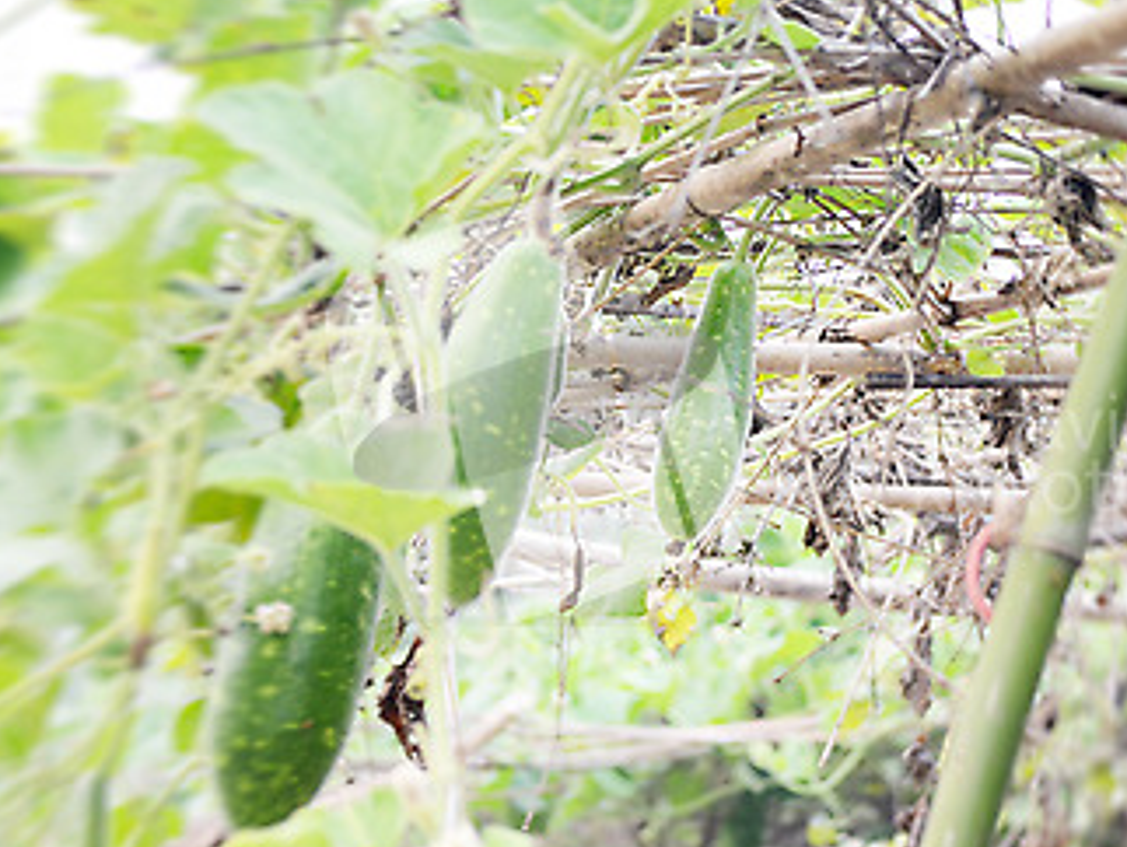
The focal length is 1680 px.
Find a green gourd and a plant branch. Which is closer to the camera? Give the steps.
Green gourd: pixel (292, 666), depth ≈ 67.2 cm
Plant branch: pixel (897, 113), depth ≈ 89.7 cm
Compare the depths: 67.2 < 89.7
Closer to the camera: green gourd
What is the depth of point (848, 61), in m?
0.91
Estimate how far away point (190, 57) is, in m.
0.60
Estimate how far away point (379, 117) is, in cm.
60.9
